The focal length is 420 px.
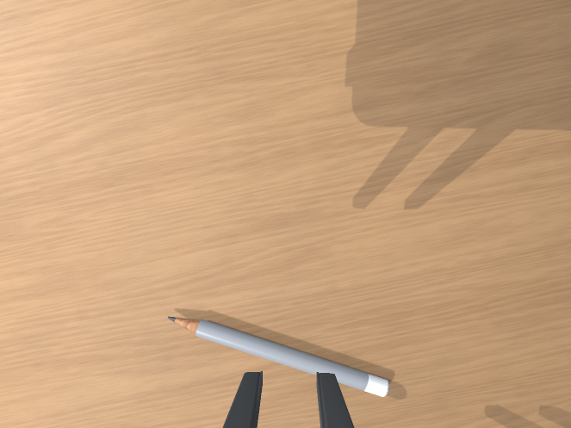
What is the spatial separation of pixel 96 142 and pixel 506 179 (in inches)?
7.75

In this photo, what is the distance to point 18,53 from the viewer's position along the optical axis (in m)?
0.198

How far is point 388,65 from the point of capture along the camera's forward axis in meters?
0.194

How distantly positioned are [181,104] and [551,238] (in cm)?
18.9

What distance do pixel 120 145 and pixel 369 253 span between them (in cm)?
13.1

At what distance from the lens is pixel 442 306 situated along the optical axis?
0.207 metres

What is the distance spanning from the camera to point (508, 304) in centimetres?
20.6

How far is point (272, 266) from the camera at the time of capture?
0.207 meters

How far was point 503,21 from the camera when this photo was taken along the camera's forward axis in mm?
191

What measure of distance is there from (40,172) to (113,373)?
0.348 feet

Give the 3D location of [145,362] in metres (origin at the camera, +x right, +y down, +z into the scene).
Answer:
(-0.071, 0.075, 0.214)

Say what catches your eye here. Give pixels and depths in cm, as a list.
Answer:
- pen [283,355]: 20.3 cm

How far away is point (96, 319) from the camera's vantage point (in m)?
0.212

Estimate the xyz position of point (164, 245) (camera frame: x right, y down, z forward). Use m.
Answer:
(-0.060, 0.016, 0.207)

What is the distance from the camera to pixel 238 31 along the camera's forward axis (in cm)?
19.4
